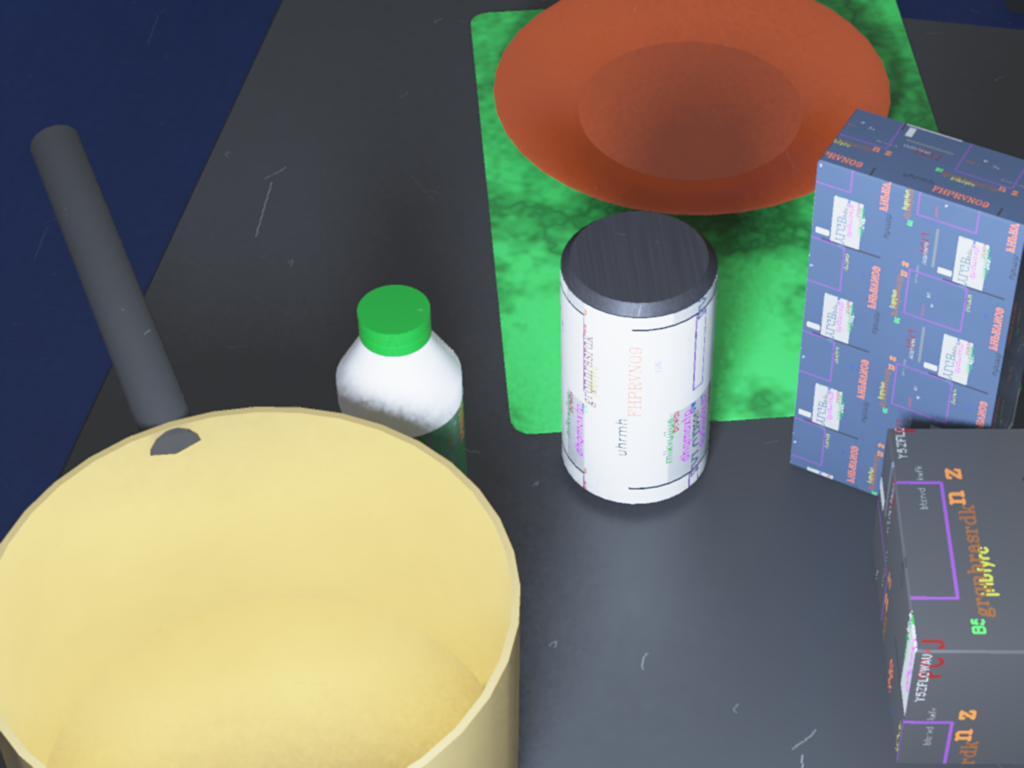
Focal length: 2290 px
What's farther from the viewpoint: the spot at (317,537) or the plate at (686,98)?
the plate at (686,98)
The spot at (181,458) closer than the spot at (331,368)?
yes
Looking at this photo, what's the depth of the can at (637,355)?
95.2 cm
How far away does the box at (907,295) sit from the point where this was shot?
93.6 cm
Estimate how far from the lens the spot at (198,407) is.
107.3 cm
What is the depth value of the spot at (341,345)?
110.1 cm
The spot at (109,414) — depth?
107.1 cm
70 cm: is the spot at (956,481) farther than that from the camera?
yes
